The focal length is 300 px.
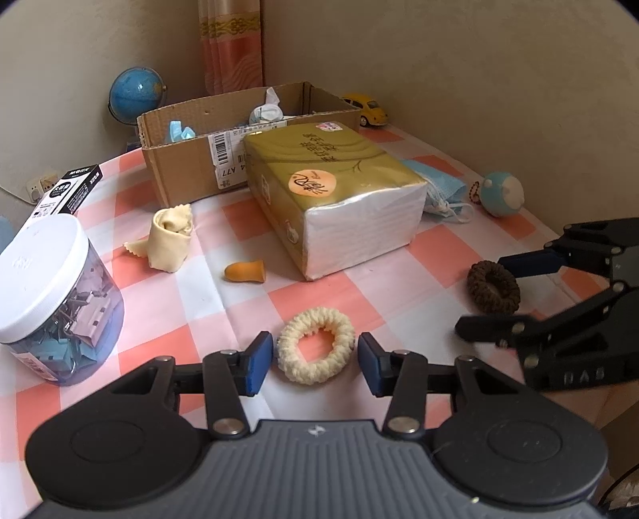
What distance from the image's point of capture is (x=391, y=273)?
20.9 cm

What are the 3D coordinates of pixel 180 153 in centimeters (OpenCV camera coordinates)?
(-11.6, -9.9, 22.2)

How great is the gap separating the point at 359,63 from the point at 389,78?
0.081 metres

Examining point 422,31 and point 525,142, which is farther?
point 422,31

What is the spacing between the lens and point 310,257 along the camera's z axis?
0.608 feet

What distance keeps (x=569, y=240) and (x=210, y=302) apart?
0.256 meters

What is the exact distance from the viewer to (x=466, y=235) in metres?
0.241

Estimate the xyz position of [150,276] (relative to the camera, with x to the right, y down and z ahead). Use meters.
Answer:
(-0.126, 0.006, 0.203)

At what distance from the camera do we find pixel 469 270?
21.1cm

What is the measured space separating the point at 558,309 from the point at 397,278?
0.473 ft

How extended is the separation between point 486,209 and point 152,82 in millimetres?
1041

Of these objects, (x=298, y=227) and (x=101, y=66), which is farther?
(x=101, y=66)

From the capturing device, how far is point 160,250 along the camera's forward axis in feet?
0.622

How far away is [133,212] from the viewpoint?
263 millimetres

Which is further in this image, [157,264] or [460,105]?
[460,105]

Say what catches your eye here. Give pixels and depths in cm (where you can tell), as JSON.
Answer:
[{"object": "cream scrunchie", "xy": [315, 349], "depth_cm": 16.3}, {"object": "clip jar", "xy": [52, 295]}, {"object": "globe", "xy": [135, 93], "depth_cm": 71.9}, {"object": "big tissue pack", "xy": [335, 191], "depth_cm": 17.3}, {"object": "checked tablecloth", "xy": [399, 288], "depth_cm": 20.0}, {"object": "orange earplug", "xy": [245, 272], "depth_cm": 19.5}]

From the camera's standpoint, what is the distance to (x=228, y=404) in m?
0.069

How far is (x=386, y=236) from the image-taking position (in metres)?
0.206
